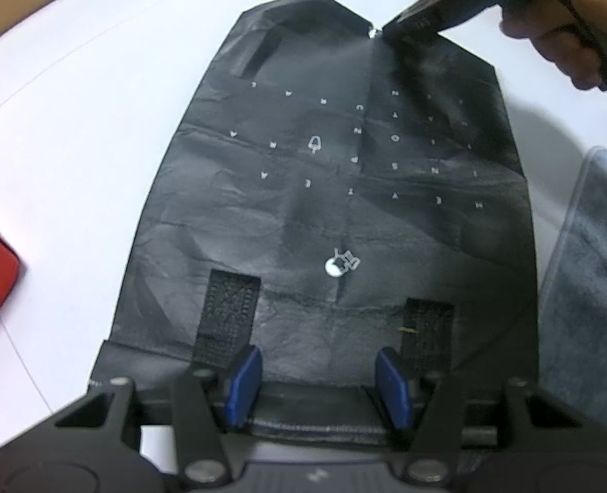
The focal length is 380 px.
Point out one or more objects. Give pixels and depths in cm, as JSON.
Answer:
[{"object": "white table", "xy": [80, 123], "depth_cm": 25.2}]

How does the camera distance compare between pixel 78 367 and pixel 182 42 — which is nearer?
pixel 78 367

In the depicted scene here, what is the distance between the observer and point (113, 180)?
225 mm

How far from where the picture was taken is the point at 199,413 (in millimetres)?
80

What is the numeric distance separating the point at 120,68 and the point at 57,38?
0.525 ft

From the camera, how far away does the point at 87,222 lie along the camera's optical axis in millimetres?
211

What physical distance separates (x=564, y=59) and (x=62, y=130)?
14.39 inches

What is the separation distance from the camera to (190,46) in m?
0.297

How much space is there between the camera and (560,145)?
26.0 cm

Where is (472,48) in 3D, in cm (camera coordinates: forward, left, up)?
(31.8, -16.7, 20.3)

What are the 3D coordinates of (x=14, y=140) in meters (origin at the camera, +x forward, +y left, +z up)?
(0.247, 0.249, 0.095)

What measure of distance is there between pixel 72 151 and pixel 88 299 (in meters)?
0.122

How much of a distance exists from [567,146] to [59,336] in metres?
0.397

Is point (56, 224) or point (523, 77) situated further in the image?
point (523, 77)

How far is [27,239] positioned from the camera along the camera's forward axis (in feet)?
0.671

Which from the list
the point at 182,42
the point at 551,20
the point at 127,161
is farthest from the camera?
the point at 182,42

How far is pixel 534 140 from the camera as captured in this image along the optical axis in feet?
0.851

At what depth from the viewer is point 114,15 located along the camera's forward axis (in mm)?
339
